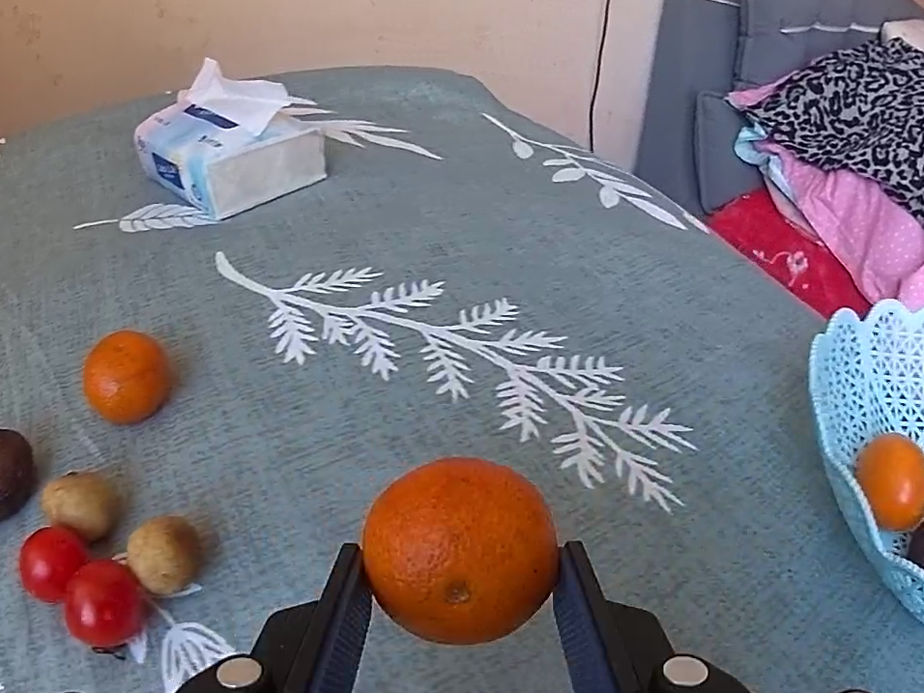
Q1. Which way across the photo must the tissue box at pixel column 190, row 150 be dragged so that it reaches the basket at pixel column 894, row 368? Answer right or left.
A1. right

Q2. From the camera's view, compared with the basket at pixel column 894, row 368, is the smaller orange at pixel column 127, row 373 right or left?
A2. left

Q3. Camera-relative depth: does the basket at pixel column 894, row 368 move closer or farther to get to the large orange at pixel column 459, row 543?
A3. closer

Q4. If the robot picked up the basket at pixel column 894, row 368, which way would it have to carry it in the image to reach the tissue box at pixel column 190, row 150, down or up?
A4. up

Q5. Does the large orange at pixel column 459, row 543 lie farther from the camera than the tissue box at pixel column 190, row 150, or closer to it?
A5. closer

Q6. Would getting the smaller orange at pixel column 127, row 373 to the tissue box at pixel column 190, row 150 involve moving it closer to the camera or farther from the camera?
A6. farther

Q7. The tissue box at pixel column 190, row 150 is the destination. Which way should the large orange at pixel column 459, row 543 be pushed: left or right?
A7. left

